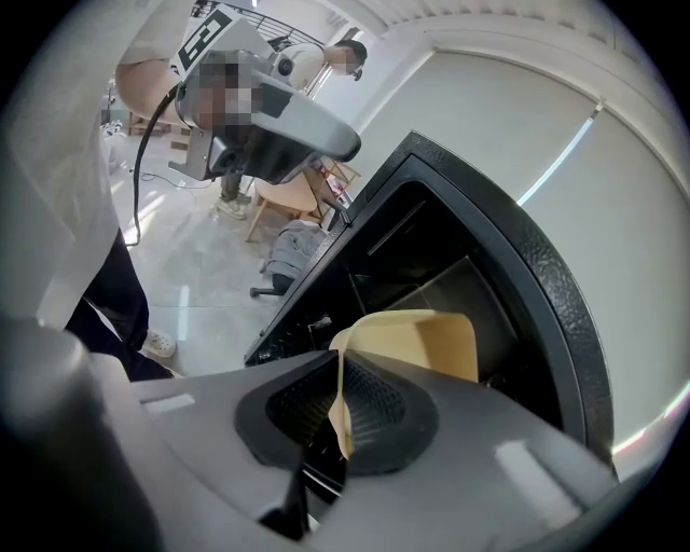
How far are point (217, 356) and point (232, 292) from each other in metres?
0.374

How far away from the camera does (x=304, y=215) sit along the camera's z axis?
117.0 centimetres

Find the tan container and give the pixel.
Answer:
(415, 340)

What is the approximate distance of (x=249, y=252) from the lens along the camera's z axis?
3.522 feet

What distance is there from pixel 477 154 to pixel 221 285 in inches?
71.70

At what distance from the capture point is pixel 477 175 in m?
0.084

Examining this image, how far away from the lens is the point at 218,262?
91.7 cm

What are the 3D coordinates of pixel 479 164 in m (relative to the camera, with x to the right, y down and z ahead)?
(0.868, -0.694, 0.750)

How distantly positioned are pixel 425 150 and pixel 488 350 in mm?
380

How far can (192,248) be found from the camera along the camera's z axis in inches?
33.96

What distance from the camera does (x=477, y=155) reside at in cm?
74.8

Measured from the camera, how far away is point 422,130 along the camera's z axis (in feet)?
3.353

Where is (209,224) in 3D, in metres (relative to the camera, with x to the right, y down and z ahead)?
(-1.009, -0.363, 1.007)

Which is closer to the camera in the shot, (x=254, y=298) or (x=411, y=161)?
(x=411, y=161)

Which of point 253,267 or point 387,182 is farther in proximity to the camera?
point 253,267

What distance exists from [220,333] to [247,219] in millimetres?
927

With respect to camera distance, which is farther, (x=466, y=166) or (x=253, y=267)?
(x=253, y=267)

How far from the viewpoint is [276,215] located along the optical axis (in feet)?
4.667
